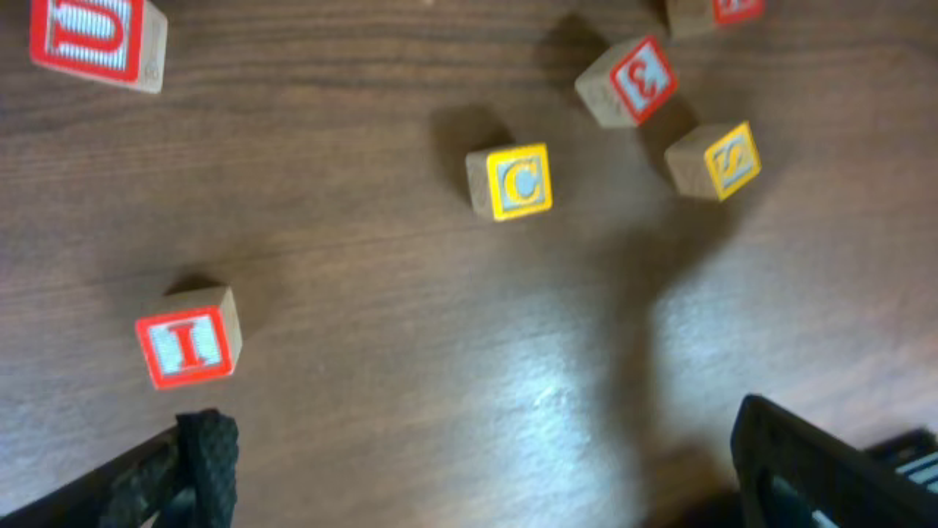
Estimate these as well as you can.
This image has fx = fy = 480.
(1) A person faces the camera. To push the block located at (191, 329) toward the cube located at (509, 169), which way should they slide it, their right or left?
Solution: Left.
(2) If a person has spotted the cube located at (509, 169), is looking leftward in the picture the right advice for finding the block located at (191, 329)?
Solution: Yes.
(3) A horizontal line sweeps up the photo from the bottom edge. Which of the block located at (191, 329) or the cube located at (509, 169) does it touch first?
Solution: The block.
